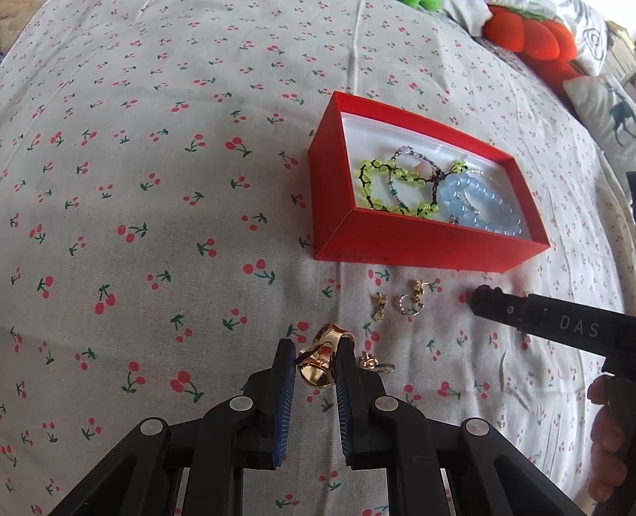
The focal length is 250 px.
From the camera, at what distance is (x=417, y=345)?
17.9 cm

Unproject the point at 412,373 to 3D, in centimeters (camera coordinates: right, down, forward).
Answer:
(5.9, 6.7, 16.9)

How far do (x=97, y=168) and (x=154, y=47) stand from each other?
177mm

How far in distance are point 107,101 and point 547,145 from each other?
0.64m

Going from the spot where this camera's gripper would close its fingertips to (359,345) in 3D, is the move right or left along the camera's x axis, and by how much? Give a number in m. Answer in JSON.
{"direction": "right", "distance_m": 0.024}

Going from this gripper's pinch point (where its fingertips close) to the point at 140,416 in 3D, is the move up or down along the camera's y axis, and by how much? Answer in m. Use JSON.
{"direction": "down", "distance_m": 0.042}

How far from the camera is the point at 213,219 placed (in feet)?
0.54

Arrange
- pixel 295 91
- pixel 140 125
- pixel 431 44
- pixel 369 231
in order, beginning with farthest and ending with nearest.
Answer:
pixel 431 44
pixel 295 91
pixel 140 125
pixel 369 231

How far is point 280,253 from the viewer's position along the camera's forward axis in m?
0.17

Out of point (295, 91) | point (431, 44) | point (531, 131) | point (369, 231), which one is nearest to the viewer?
point (369, 231)

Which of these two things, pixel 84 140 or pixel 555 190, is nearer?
pixel 84 140

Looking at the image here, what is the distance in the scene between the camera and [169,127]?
6.89 inches

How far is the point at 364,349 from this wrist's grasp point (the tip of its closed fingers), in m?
0.05

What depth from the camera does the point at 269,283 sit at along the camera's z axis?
16.6 cm

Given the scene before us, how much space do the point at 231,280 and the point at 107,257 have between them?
0.08 metres

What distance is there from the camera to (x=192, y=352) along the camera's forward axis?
13.8cm

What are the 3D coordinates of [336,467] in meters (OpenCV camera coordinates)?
(0.009, 0.107, 0.129)

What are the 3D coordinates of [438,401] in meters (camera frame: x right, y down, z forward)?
(0.077, 0.086, 0.162)

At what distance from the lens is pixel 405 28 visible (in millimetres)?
313

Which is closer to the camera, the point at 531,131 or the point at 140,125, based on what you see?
the point at 140,125

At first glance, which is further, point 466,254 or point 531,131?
point 531,131

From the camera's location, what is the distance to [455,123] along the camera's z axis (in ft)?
0.91

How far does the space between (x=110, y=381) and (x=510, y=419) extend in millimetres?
263

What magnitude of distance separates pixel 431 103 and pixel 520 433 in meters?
0.34

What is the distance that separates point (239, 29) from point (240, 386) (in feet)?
1.15

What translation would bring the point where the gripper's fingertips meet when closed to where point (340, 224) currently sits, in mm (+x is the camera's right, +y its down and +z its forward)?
(11, -55, 12)

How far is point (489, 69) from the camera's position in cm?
35.6
